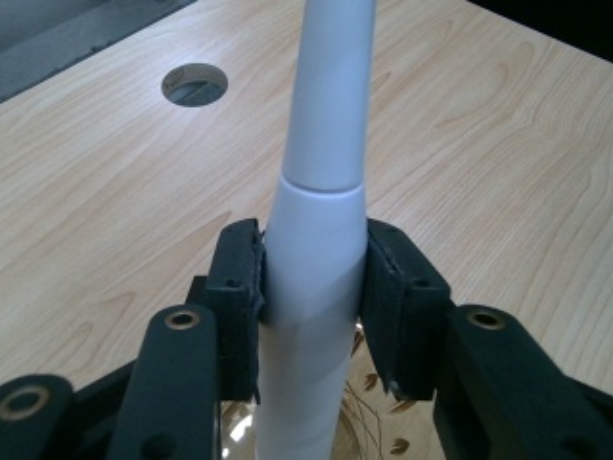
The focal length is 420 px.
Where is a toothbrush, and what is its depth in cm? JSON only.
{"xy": [317, 236], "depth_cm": 8.5}
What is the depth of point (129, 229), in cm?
24.1
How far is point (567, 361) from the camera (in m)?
0.20
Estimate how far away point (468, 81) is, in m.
0.31
